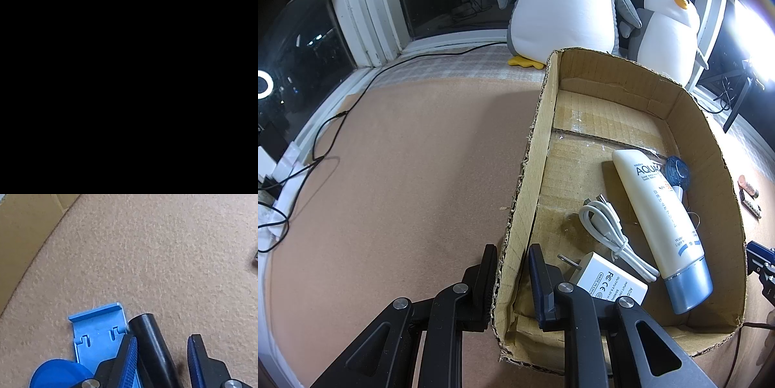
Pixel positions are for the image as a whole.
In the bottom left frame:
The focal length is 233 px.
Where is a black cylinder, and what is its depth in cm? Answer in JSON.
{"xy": [156, 358], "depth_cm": 12.0}
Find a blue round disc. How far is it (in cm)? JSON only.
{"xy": [58, 376], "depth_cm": 11.6}
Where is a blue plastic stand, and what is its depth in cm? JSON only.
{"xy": [100, 340], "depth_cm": 13.6}
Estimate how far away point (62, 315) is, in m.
0.150
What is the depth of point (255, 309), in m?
0.143
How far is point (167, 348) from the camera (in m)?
0.128
